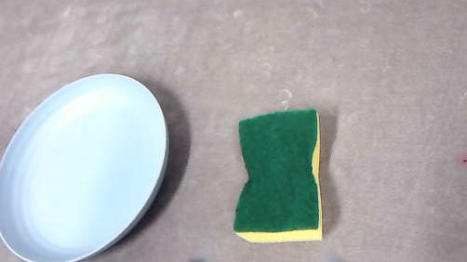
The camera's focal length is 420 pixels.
Q1. Report the longest visible dimension of the sponge. Answer in inches. No need to be exact.
A1. Roughly 4 inches.

Q2. If you measured from the camera, would the plate or the sponge be closer?
A2. The sponge.

Q3. I'm curious how wide the sponge is. Answer in inches. No need to be exact.
A3. Roughly 2 inches.

